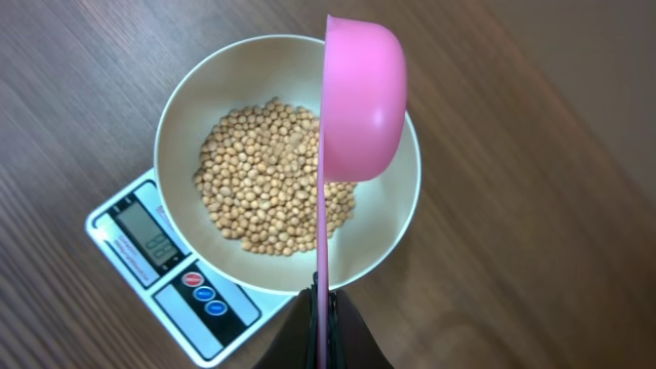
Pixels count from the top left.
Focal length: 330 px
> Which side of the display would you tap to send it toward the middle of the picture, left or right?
left
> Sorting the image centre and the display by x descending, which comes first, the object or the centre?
the centre
